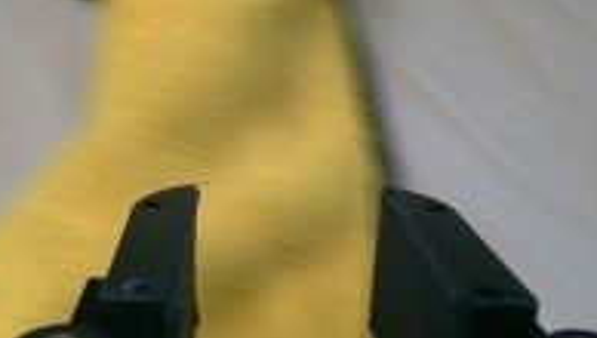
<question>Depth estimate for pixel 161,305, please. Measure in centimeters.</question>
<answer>7 centimeters.</answer>
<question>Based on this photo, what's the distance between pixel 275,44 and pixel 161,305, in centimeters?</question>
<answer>16 centimeters.</answer>
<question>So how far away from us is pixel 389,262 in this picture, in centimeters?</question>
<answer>10 centimeters.</answer>
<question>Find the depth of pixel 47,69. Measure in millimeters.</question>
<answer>224 millimeters.</answer>
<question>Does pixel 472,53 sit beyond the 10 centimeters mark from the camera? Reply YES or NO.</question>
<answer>YES.</answer>
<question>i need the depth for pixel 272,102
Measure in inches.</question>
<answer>8 inches.</answer>
